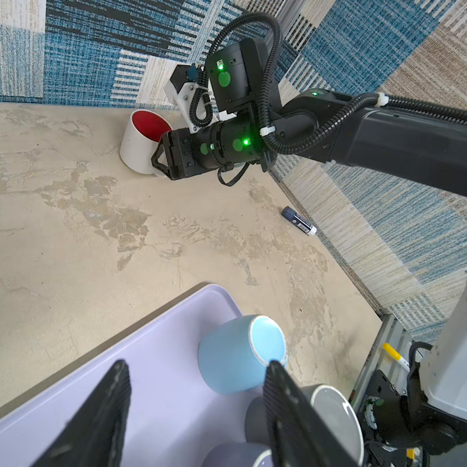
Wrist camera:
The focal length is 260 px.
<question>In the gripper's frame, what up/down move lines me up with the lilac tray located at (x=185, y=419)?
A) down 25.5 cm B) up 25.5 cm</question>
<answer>A</answer>
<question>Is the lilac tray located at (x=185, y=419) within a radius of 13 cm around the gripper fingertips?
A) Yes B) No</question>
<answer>B</answer>
